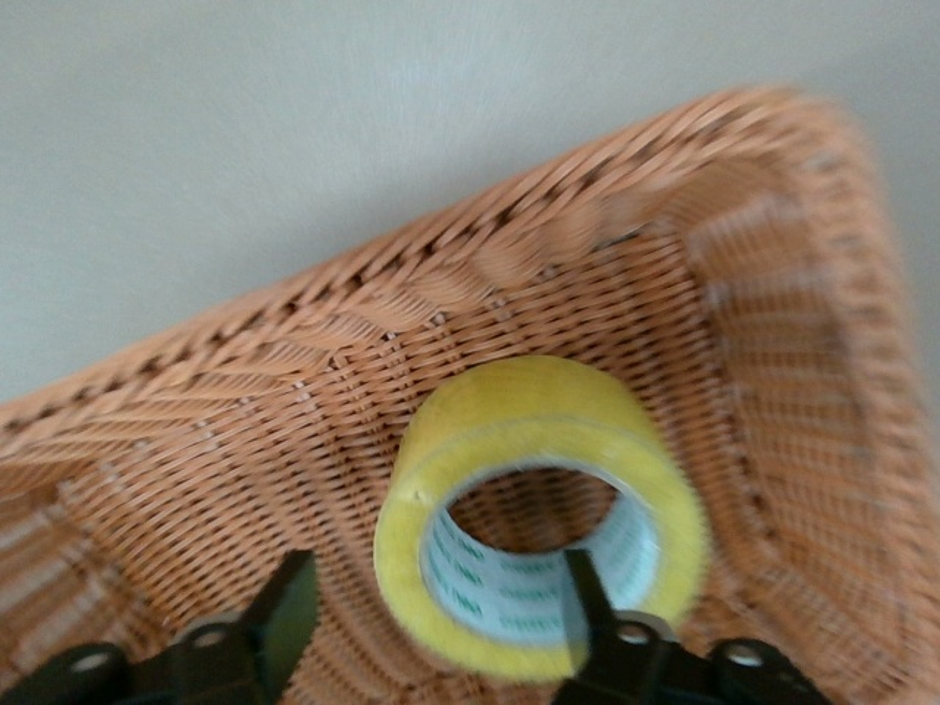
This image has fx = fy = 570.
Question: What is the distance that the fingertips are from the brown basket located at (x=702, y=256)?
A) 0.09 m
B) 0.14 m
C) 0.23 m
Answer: B) 0.14 m

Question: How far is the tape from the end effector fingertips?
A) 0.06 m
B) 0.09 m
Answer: A) 0.06 m

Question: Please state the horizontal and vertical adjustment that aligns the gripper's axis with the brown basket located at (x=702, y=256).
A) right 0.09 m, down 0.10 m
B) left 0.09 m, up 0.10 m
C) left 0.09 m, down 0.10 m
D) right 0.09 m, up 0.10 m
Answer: D) right 0.09 m, up 0.10 m

